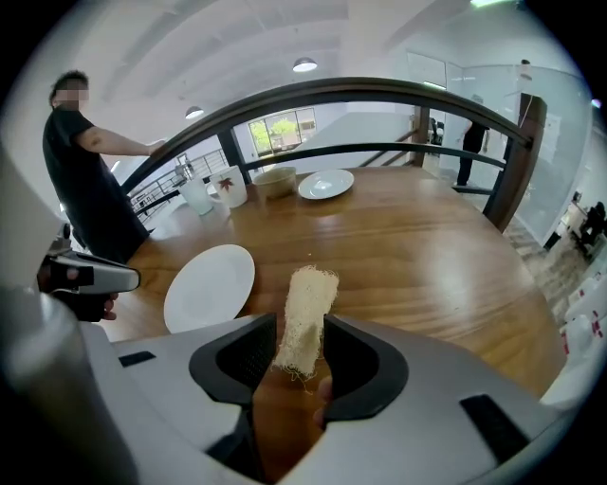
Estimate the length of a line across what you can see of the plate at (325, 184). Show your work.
True span: about 13.0 cm
Opposite edges: (297, 188), (353, 180)
Span in pixels = sqrt((353 - 297)^2 + (188 - 180)^2) = 57 px
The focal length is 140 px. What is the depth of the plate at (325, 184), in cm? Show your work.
Distance from the camera = focal length * true span / span in pixels = 140 * 13.0 / 57 = 31.9 cm
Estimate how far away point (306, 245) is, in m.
0.208
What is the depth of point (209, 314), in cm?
15.1
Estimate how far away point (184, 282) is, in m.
0.189
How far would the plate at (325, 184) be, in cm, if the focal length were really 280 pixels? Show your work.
Distance from the camera = focal length * true span / span in pixels = 280 * 13.0 / 57 = 63.9 cm
